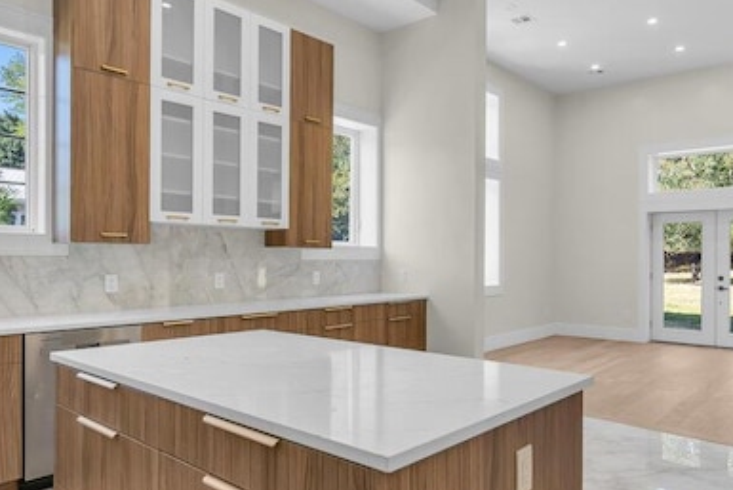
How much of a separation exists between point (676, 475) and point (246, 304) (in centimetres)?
300

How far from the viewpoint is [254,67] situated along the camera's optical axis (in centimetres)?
414

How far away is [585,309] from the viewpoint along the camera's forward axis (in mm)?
8034

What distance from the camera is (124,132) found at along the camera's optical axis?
3514 mm

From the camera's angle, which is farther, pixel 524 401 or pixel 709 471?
pixel 709 471

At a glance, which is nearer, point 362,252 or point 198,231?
point 198,231

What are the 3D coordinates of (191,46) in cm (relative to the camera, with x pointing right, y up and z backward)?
(-111, 127, -382)

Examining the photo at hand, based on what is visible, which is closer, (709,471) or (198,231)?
(709,471)

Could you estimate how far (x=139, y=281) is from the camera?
3.94m

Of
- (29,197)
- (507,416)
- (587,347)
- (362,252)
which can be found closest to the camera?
(507,416)

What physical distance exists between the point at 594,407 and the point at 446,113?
2.78 metres

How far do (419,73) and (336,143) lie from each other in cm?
103

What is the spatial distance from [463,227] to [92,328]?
2973mm

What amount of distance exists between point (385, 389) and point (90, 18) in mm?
2992

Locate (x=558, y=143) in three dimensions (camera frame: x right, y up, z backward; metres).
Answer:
(2.91, 1.52, -8.42)

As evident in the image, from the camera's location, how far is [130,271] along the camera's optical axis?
389cm

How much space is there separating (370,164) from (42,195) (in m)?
2.88

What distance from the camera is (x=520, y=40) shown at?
21.3 ft

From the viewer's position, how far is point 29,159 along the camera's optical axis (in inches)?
140

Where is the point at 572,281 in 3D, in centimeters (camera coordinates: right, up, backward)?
(304, -53, -818)

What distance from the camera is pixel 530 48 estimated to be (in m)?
6.69

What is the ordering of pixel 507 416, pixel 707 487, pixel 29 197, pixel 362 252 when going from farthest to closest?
1. pixel 362 252
2. pixel 29 197
3. pixel 707 487
4. pixel 507 416

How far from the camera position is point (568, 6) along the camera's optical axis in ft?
18.3
